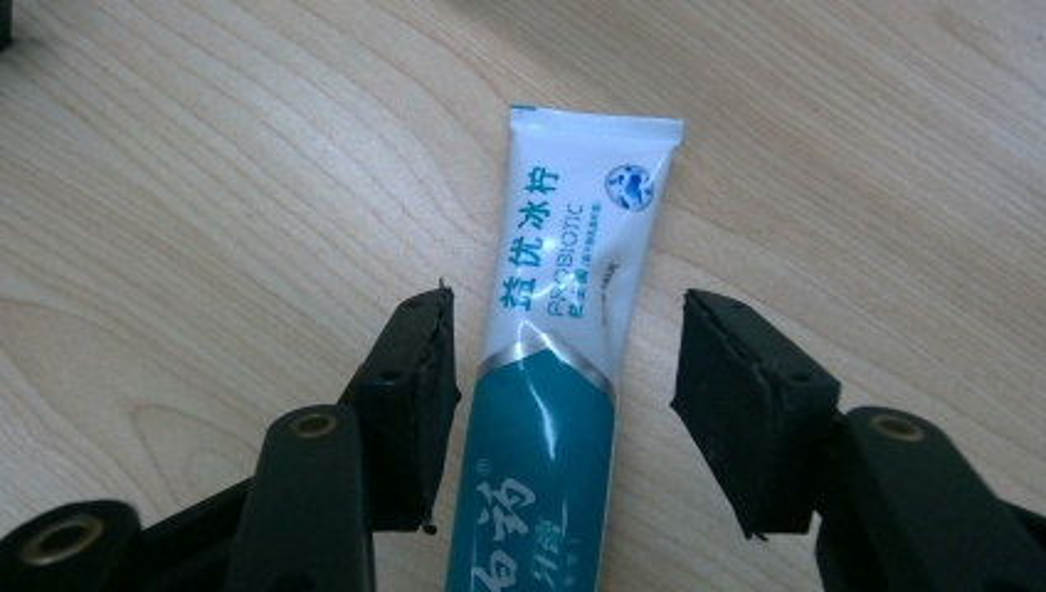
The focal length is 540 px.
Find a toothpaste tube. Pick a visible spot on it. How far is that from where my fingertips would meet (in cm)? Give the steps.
Where the fingertips would meet: at (564, 327), depth: about 11.2 cm
Toothpaste tube: at (590, 161), depth: about 13.6 cm
Ahead = object depth - fingertip depth = 13.6 - 11.2 = 2.4 cm
Right of the fingertips: about 0.9 cm
Down from the fingertips: about -4.1 cm
Distance = sqrt(ahead^2 + right^2 + down^2) = sqrt(2.4^2 + 0.9^2 + (-4.1)^2) = 4.8 cm
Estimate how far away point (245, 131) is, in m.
0.152
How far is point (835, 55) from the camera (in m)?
0.156
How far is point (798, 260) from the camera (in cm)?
14.6
